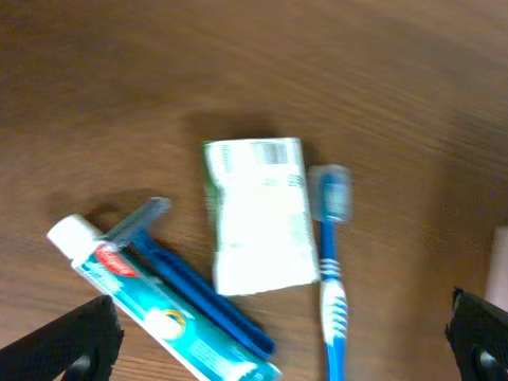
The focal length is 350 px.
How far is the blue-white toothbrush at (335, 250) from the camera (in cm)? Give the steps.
Real size: about 11.9 cm
Edges: (328, 165), (344, 353)
Apparent size = sqrt((344 - 328)^2 + (353 - 165)^2) = 189 px
Depth = focal length * real size / apparent size = 350 * 11.9 / 189 = 22.0 cm
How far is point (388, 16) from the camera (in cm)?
27.8
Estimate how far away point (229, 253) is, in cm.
18.9
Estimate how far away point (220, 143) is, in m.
0.20
